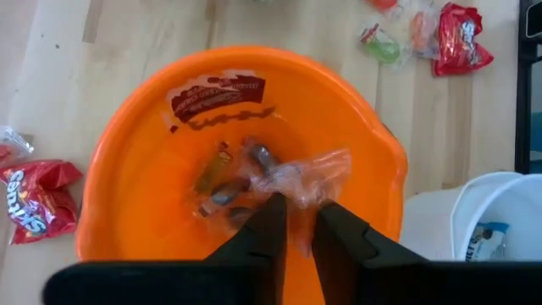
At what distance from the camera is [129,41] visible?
267 millimetres

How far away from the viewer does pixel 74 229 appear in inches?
9.13

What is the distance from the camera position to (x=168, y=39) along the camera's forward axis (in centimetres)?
27.4

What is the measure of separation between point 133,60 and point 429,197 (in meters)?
0.320

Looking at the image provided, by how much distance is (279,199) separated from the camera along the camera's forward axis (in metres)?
0.097

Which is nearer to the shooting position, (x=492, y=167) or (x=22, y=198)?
(x=22, y=198)

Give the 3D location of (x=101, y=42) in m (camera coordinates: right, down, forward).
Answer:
(-0.167, -0.109, 0.263)

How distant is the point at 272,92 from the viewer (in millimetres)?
184

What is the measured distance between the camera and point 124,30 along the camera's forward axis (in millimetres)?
268

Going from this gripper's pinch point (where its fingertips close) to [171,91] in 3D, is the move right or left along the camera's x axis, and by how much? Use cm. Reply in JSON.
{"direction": "left", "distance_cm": 6.6}

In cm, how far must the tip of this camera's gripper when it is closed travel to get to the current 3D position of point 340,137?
8.6

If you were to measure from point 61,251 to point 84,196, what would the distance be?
0.162 metres

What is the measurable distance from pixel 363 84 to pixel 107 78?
0.264 metres

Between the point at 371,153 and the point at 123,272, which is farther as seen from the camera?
the point at 371,153

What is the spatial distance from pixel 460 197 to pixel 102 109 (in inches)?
12.48

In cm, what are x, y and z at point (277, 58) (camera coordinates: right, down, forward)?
(0.2, -5.3, 15.2)

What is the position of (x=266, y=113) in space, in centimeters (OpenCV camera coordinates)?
(-0.6, -3.3, 21.7)

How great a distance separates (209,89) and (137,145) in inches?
2.08

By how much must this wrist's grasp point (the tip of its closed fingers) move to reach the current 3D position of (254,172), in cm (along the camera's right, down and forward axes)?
(-2.7, -0.3, 14.1)

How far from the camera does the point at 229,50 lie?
14.8 centimetres

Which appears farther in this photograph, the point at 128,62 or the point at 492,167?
the point at 492,167

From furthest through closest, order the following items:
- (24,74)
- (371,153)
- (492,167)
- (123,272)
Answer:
(492,167), (24,74), (371,153), (123,272)

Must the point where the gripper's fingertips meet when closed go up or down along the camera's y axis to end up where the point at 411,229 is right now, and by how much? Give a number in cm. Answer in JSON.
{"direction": "down", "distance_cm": 5.1}

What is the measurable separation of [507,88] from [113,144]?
0.427 meters

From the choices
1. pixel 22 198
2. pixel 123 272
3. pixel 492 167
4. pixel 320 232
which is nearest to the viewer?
pixel 123 272

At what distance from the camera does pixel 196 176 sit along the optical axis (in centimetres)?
24.6

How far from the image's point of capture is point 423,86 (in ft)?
1.039
